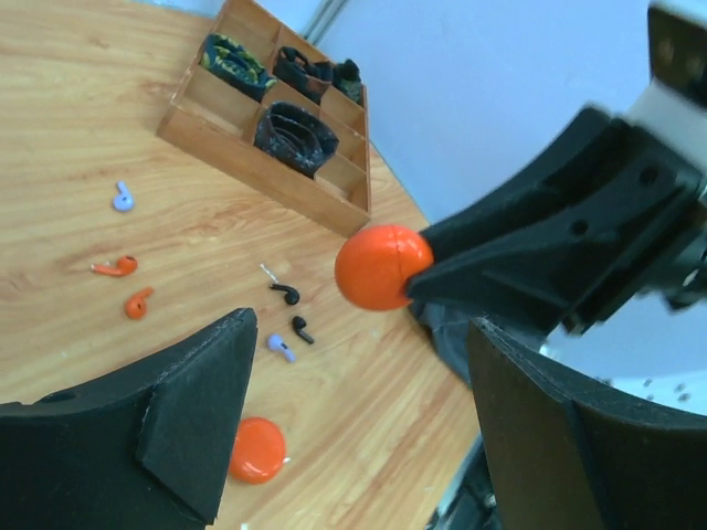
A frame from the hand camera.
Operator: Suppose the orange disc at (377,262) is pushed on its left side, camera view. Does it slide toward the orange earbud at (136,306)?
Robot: no
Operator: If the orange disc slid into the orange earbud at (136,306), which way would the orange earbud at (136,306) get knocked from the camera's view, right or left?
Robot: left
